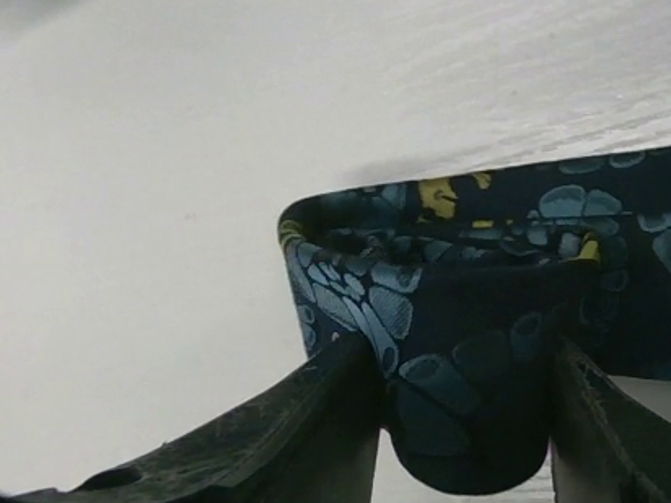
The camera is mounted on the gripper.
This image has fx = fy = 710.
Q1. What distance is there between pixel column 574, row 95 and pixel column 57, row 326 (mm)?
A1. Between pixel column 574, row 95 and pixel column 57, row 326, the distance is 192 millimeters.

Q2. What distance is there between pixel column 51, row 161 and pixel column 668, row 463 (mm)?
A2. Between pixel column 51, row 161 and pixel column 668, row 463, the distance is 236 millimeters.

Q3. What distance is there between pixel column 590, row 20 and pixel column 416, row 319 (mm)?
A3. Between pixel column 590, row 20 and pixel column 416, row 319, the distance is 92 millimeters.

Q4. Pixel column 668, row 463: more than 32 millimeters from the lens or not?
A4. yes

